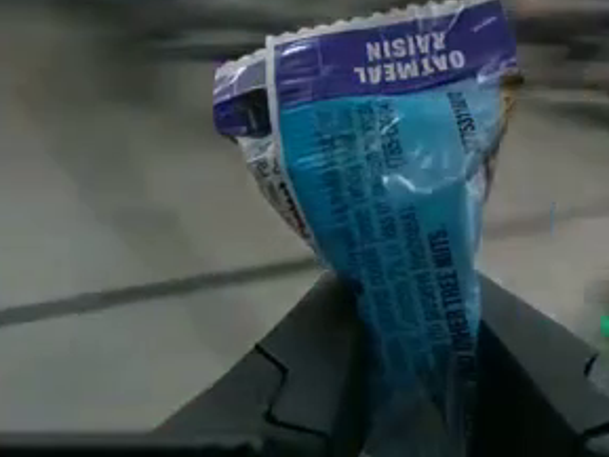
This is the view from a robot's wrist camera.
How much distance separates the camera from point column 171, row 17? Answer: about 142.3 inches
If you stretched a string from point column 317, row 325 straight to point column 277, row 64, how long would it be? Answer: about 1.3 inches
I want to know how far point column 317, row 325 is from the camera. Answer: about 3.2 inches
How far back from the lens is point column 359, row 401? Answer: about 3.4 inches
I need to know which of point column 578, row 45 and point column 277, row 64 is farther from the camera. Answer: point column 578, row 45
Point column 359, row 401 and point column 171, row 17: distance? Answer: about 148.6 inches
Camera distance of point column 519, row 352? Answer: about 3.0 inches
